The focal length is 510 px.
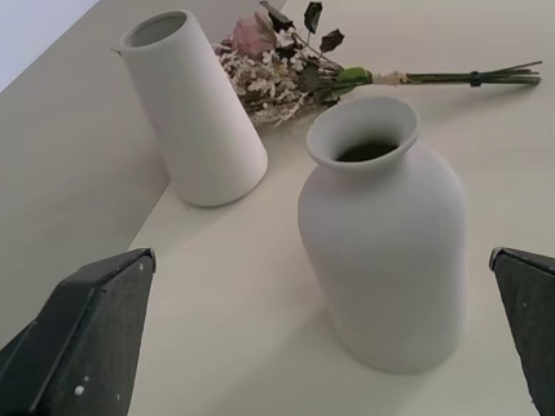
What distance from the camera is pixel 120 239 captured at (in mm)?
433

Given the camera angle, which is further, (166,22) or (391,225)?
(166,22)

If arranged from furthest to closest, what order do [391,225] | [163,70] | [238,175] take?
[238,175] → [163,70] → [391,225]

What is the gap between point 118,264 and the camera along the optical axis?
8.7 centimetres

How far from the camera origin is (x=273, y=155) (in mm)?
449

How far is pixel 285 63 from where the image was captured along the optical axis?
43.3 cm

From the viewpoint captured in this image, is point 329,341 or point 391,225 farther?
point 329,341

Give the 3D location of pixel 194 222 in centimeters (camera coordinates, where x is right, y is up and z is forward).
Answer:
(-6.8, -1.3, 41.9)

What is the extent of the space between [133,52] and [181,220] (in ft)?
0.471

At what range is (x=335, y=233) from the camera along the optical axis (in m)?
0.221

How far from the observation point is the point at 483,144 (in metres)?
0.386

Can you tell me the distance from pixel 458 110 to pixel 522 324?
360 mm

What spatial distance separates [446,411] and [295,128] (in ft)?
0.939

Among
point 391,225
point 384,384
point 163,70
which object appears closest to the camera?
point 391,225

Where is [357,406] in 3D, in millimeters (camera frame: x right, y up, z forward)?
(43, -108, 270)

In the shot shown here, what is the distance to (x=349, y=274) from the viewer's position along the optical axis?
8.99 inches

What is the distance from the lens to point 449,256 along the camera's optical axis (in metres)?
0.230

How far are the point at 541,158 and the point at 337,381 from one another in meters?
0.216

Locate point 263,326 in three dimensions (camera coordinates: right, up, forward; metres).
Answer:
(-0.009, -0.076, 0.323)

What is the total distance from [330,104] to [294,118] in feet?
0.118

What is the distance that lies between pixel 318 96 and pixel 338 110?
233mm

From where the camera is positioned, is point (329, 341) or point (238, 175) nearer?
point (329, 341)

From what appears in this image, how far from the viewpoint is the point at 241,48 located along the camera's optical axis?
1.423 feet
